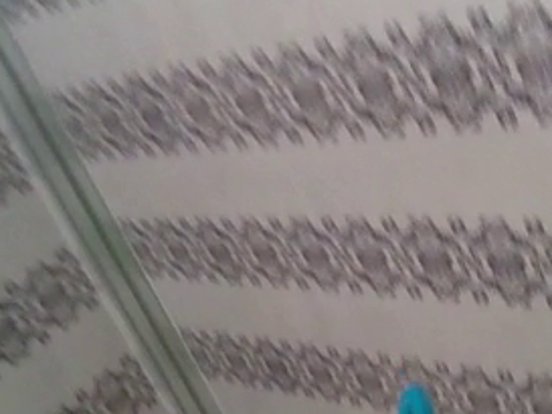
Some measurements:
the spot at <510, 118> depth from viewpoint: 47 centimetres
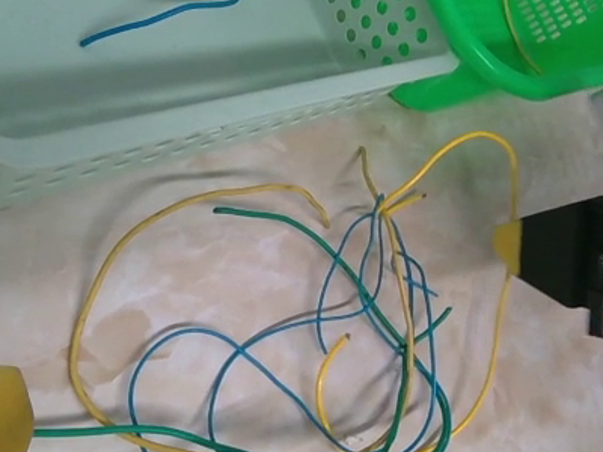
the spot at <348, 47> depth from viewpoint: 38 centimetres
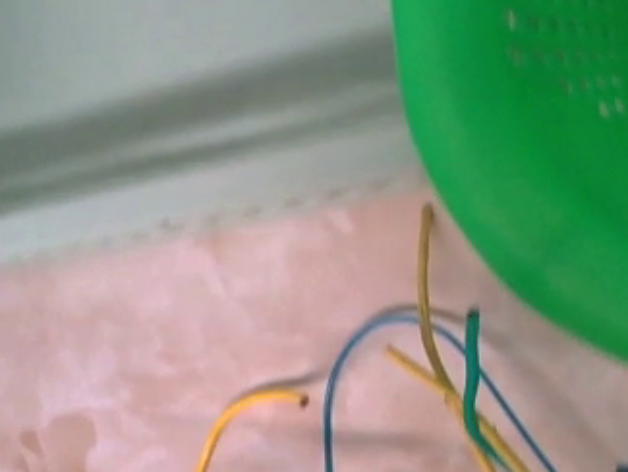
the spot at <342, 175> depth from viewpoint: 16 centimetres
